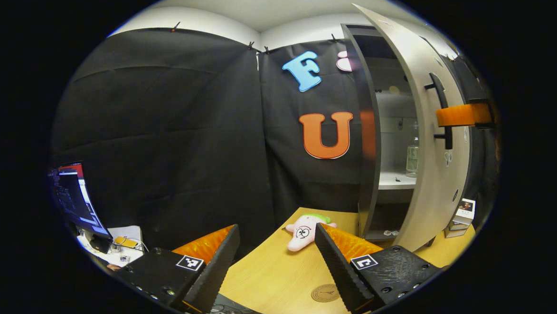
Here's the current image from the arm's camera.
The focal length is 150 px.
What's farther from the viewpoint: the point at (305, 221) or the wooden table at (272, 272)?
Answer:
The point at (305, 221).
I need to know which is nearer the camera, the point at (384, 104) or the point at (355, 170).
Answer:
The point at (384, 104).
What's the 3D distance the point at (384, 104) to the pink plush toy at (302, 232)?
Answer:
69.4 cm.
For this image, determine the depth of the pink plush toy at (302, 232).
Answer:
51.6 cm.
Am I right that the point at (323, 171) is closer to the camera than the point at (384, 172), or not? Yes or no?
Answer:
No.
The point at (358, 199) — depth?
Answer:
74.8 cm.
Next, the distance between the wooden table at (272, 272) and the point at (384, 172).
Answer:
56.5 cm.
